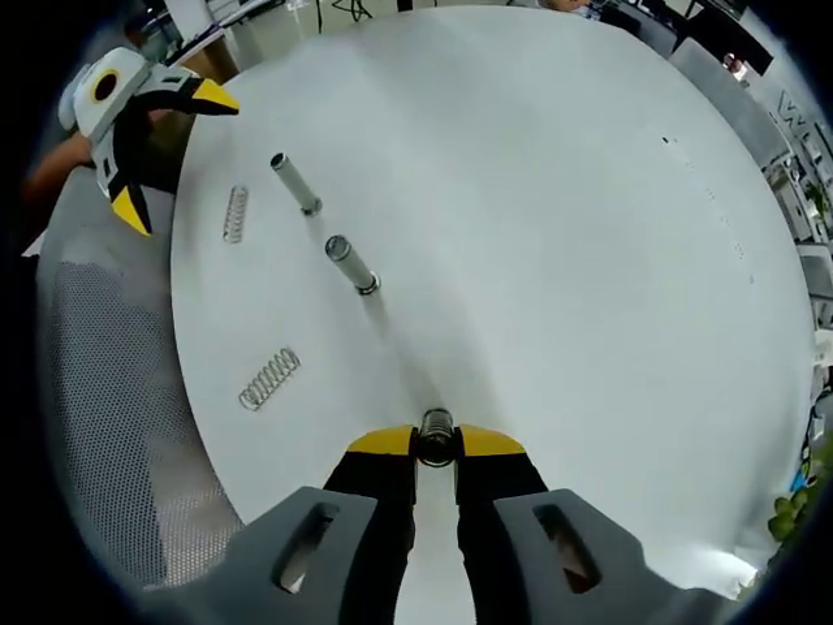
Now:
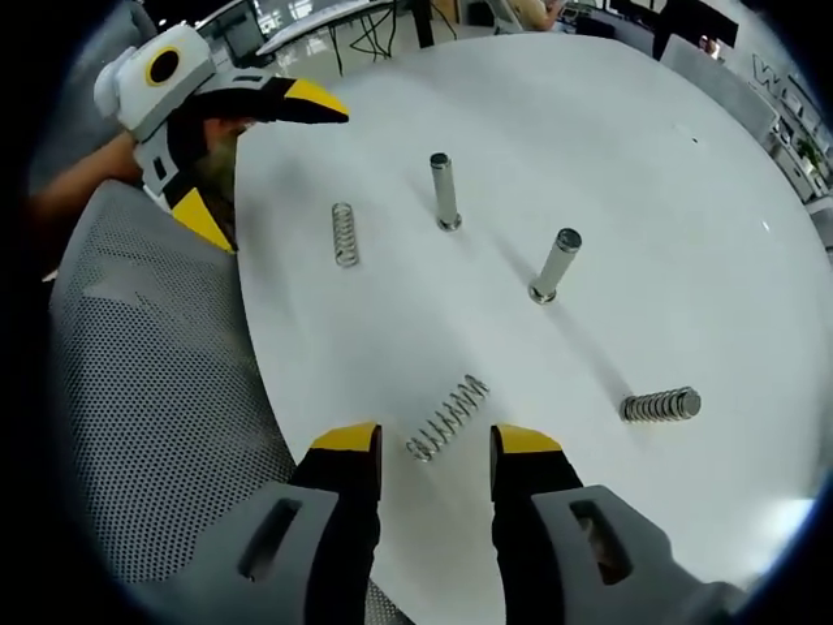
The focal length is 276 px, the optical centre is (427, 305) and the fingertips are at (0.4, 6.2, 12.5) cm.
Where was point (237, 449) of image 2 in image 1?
[154, 383]
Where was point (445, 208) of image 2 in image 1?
[302, 199]
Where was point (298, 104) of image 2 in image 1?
[202, 103]
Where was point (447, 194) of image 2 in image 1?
[296, 188]
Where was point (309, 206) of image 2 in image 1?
[229, 178]
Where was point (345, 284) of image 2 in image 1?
[228, 258]
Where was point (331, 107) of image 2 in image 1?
[225, 104]
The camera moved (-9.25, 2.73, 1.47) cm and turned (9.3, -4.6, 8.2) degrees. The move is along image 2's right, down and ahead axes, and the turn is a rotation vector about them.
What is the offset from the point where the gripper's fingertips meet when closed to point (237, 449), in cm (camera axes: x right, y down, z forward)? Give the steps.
Same point in image 1: (154, 383)
Lens distortion: too large to triangulate
Estimated depth ≈ 13.6 cm
Right of the camera ≈ -13.0 cm
Down from the camera ≈ 9.9 cm
From the fingertips = (right, down, depth) − fingertips = (-13.0, 9.9, 13.6) − (0.4, 6.2, 12.5) = (-13.4, 3.7, 1.1) cm
Between the fingers? no
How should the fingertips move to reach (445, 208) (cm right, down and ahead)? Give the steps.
Same point in image 1: (302, 199)
Lens distortion: too large to triangulate
Estimated depth ≈ 16.6 cm
Right of the camera ≈ 1.2 cm
Down from the camera ≈ -6.1 cm
From the fingertips = (right, down, depth) − fingertips = (1.2, -6.1, 16.6) − (0.4, 6.2, 12.5) = (0.8, -12.3, 4.1) cm
Between the fingers? no
